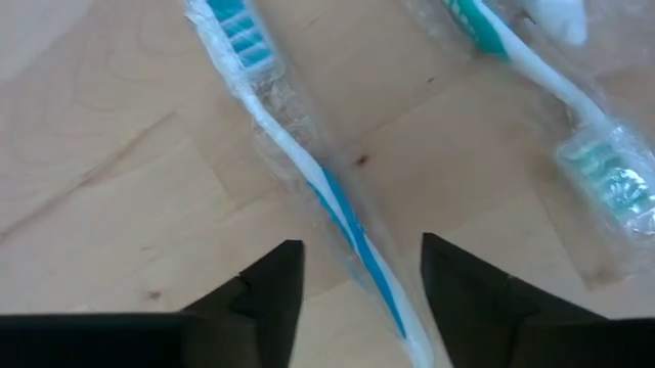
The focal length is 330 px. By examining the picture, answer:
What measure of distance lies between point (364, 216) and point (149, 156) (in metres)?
0.084

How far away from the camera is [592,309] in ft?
0.394

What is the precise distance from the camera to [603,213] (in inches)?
4.34

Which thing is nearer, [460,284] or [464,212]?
[460,284]

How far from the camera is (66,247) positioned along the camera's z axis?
13.6 centimetres

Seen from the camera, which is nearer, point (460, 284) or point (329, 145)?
point (460, 284)

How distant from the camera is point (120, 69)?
0.118 metres

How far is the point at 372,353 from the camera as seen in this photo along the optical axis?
0.435ft

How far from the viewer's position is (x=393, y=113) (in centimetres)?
11.3

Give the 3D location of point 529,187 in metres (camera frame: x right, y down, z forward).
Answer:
(0.069, 0.000, 0.113)

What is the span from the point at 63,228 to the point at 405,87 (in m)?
0.146

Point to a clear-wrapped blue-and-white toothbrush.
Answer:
(306, 175)

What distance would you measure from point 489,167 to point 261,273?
8.4 cm

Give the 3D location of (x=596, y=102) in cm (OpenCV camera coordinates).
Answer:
(8.5, -2.7, 10.4)

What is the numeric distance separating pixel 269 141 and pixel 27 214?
108 mm

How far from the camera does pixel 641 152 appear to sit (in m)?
0.103

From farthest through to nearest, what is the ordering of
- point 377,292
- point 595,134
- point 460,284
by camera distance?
point 377,292 → point 595,134 → point 460,284

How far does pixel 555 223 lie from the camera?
0.115 metres
